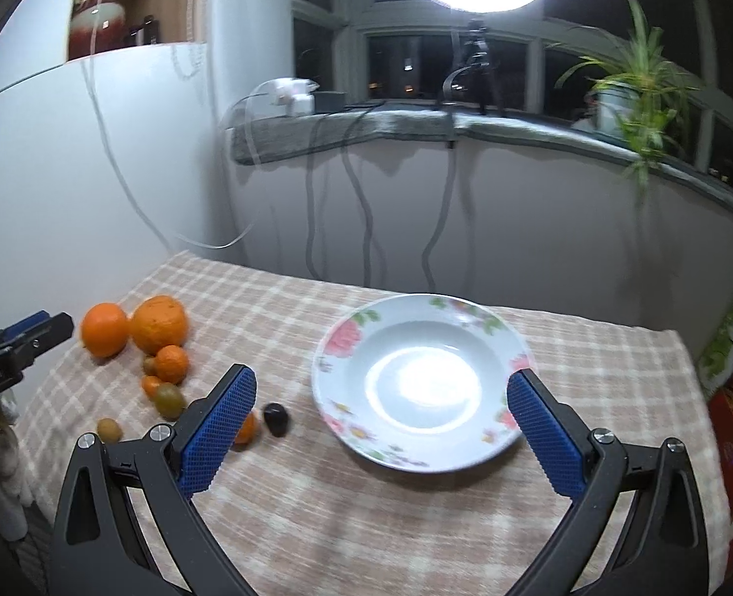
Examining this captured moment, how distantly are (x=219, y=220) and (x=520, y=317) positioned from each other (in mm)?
591

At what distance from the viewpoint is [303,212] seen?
55.4 centimetres

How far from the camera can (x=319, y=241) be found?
580 millimetres

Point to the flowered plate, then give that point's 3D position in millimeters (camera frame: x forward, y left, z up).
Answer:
(348, 337), at (270, 17, -35)

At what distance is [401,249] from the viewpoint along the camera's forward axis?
1.744ft

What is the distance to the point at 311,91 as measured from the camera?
46.0 cm

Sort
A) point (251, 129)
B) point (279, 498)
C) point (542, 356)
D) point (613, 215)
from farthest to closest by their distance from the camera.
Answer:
point (251, 129) → point (613, 215) → point (542, 356) → point (279, 498)

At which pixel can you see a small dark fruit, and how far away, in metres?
[276, 418], 0.216 metres

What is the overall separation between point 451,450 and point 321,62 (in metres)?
1.21

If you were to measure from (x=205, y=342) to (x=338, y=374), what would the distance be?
17.0cm

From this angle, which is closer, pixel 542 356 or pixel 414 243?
pixel 542 356

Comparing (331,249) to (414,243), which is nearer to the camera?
(414,243)

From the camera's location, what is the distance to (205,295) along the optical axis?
0.37 m

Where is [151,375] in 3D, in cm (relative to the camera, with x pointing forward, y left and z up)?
(25.2, 22.4, -8.3)

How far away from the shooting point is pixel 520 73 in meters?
0.80

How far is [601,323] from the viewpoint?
28.7cm

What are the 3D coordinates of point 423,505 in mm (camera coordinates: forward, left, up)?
(169, -37, -142)

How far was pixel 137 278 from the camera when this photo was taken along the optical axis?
41.0 cm

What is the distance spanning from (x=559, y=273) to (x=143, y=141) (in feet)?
2.44
